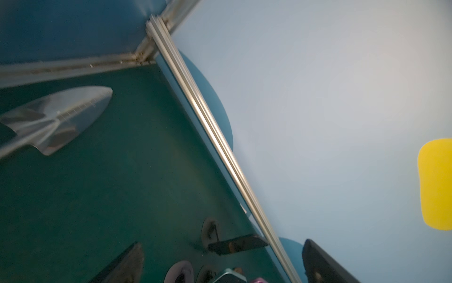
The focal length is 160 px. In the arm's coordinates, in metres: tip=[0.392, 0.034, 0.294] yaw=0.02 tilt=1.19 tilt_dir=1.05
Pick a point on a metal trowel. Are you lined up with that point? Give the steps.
Metal trowel: pixel (52, 119)
Where the gripper would land if lowered vertically: (80, 245)
Error right in the image ≈ -0.088 m
Error up in the image ≈ 0.163 m
Image right, in the arm's axes = (cos(yaw), sin(yaw)) = (cos(0.02), sin(0.02)) = (1.000, 0.020)
Image up, in the arm's axes = (-sin(yaw), cos(yaw)) = (-0.020, 1.000)
Move = error right × image right + error up × image up = -0.088 × (1.000, 0.020) + 0.163 × (-0.020, 1.000) = (-0.091, 0.161) m
Goal = tip + move = (0.392, 0.034) + (-0.091, 0.161) = (0.301, 0.195) m
Distance to move = √((-0.091)² + 0.161²) = 0.185 m
Lined up (within 0.02 m)? 0.185 ≥ 0.02, so no
